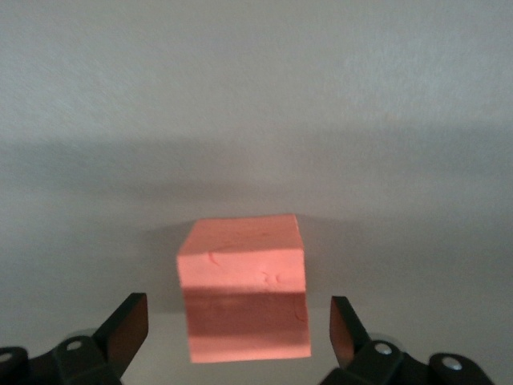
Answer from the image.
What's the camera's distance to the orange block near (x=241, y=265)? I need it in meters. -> around 0.143 m
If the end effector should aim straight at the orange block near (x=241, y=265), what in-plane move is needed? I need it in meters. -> right 0.002 m, then up 0.032 m
